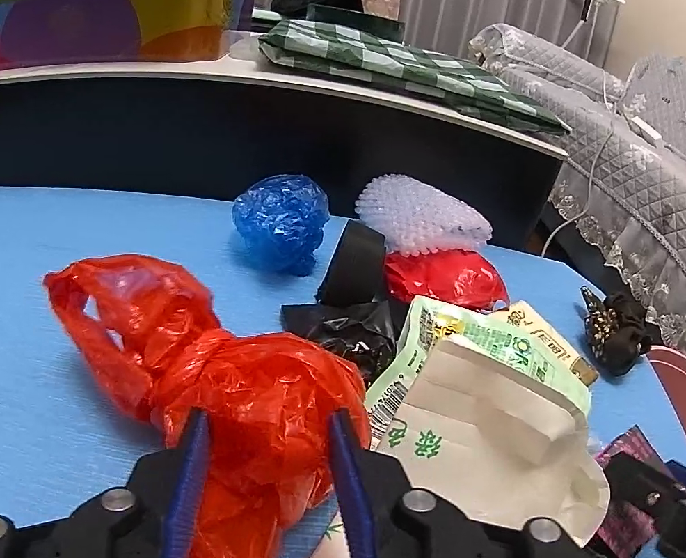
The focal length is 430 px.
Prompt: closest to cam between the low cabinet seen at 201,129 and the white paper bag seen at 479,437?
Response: It's the white paper bag.

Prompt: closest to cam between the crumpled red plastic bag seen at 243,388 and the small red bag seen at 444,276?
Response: It's the crumpled red plastic bag.

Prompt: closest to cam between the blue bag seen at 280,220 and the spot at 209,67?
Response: It's the blue bag seen at 280,220.

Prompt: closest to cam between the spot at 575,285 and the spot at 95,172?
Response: It's the spot at 95,172.

